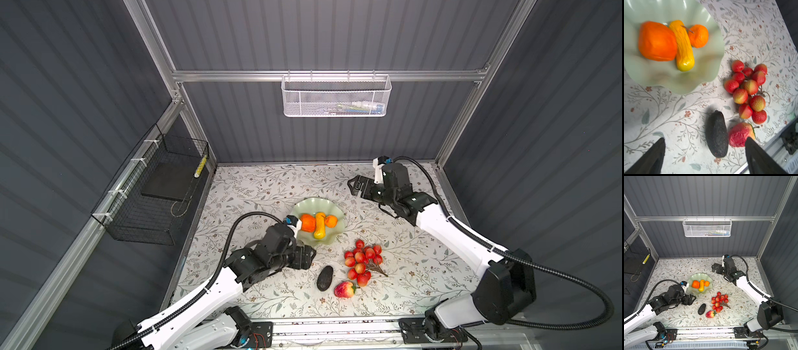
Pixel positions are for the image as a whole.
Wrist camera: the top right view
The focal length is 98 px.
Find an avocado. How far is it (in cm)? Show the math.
Pixel: (716, 134)
Endpoints: (705, 137), (727, 131)
Apparent size = sqrt((727 - 705)^2 + (137 - 131)^2) = 23 px
Physical size ≈ 5.1 cm
Distance = focal length * physical size / apparent size = 98 * 5.1 / 23 = 21.7 cm
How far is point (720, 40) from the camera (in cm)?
24.5
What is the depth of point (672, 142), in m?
0.22
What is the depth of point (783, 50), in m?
0.45
